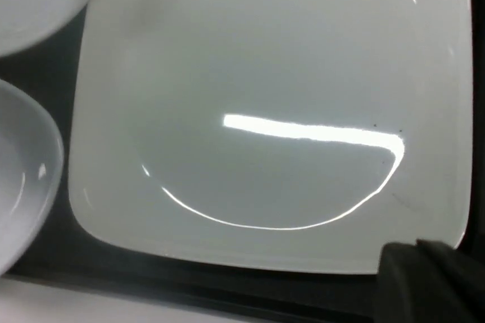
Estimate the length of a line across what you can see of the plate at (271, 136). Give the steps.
Actual size ≈ 25.2 cm
Edges: (75, 105), (471, 105)
Size in the image = 471 - 75 = 396 px
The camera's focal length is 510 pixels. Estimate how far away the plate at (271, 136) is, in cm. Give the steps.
Distance from the camera = focal length × actual size / size in the image = 510 × 25.2 / 396 = 32.5 cm
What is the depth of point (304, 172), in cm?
31.8
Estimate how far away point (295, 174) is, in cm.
31.8
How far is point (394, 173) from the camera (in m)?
0.315
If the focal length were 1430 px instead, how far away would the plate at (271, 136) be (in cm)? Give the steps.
Distance from the camera = focal length × actual size / size in the image = 1430 × 25.2 / 396 = 91.0 cm
